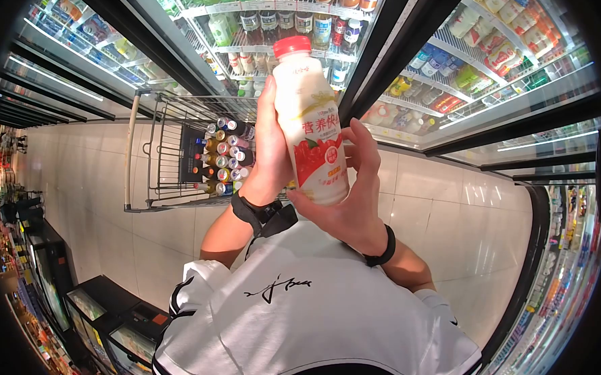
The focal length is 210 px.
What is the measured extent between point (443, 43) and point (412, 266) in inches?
27.04

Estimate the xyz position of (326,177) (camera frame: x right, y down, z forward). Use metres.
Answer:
(0.028, -0.011, 0.227)

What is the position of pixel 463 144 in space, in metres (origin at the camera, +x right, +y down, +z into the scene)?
(0.875, -0.215, 0.842)

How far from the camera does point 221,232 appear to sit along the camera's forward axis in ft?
1.088

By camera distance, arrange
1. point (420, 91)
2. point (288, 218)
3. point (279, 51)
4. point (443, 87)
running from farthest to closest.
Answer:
1. point (420, 91)
2. point (443, 87)
3. point (288, 218)
4. point (279, 51)

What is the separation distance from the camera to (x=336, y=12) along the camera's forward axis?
436 mm

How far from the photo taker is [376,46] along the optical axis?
0.369 meters

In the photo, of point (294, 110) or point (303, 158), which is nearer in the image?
point (294, 110)

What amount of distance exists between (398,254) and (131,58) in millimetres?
1336

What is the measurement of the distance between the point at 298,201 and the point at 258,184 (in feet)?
0.193

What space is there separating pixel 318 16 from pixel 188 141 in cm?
74.7

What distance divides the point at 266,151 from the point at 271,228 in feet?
0.439

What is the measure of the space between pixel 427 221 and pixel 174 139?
181.9 centimetres

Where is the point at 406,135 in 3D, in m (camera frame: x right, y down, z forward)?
(0.649, -0.309, 1.128)

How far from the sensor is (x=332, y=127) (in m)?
0.212

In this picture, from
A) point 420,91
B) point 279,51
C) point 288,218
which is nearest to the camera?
point 279,51

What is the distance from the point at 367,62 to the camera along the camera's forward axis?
44.5 centimetres

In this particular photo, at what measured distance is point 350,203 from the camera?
0.729 ft

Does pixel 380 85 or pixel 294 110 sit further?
pixel 380 85

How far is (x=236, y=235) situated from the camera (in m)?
0.333

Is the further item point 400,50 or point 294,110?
point 400,50

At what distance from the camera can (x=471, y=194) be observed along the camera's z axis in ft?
9.558

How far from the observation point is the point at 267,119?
0.213 metres
